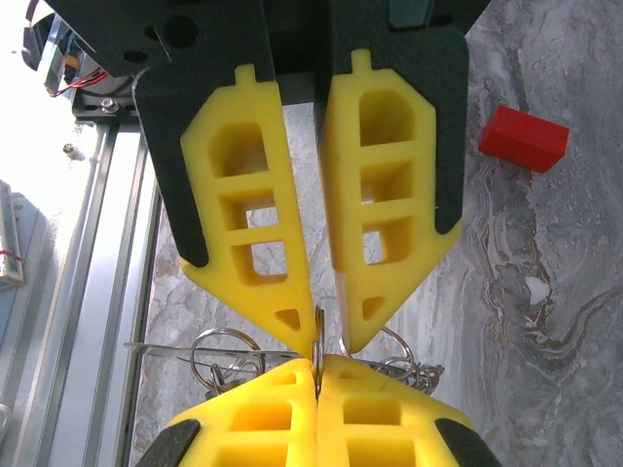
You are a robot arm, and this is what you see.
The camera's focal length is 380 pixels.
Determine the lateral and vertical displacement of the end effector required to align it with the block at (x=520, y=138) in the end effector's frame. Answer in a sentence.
The sideways and vertical offset from the gripper's axis to the block at (x=520, y=138) is 168 mm to the right and 12 mm up.
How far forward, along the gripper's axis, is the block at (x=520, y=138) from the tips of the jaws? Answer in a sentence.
The along-axis distance from the fingertips to the block at (x=520, y=138) works out to 239 mm.
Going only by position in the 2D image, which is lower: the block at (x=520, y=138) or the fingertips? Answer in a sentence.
In the 2D image, the fingertips appear lower than the block at (x=520, y=138).
